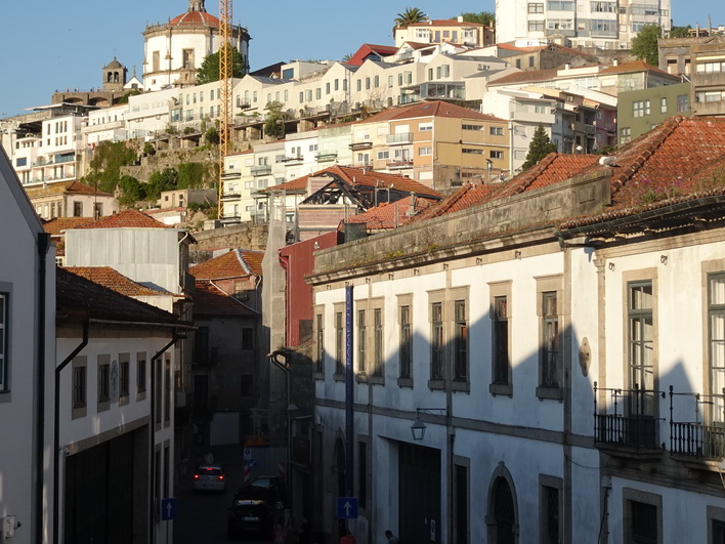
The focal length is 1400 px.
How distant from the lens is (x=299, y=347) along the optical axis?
156 ft

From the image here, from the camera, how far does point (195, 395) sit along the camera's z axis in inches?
3037

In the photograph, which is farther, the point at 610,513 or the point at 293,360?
the point at 293,360

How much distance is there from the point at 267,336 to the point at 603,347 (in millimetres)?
44637

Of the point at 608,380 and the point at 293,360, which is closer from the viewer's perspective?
the point at 608,380

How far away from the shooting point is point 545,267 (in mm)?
25870

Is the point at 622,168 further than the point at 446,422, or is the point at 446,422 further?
the point at 446,422

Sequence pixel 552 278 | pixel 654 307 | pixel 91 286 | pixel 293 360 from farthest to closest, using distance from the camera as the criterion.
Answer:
pixel 293 360 > pixel 91 286 > pixel 552 278 > pixel 654 307

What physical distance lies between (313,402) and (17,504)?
23.5 metres

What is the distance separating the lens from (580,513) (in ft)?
79.0

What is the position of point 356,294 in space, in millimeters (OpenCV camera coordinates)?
(-157, 628, 38996)

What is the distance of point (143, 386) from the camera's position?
34.1m

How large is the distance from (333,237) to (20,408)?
29.1 metres

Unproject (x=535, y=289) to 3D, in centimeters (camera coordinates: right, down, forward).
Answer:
(326, 33, 2643)

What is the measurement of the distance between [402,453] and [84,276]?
37.4 feet

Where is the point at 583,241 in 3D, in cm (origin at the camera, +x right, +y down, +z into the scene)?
(379, -53, 2399)

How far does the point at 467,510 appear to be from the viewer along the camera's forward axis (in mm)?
30227

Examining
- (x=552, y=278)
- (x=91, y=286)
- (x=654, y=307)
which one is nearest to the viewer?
(x=654, y=307)

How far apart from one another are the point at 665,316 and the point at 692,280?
3.62 ft

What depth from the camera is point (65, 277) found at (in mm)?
29944

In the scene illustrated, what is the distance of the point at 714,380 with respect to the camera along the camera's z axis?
19823mm

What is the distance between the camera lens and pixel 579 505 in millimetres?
24144

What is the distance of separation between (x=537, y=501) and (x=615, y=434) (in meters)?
3.89
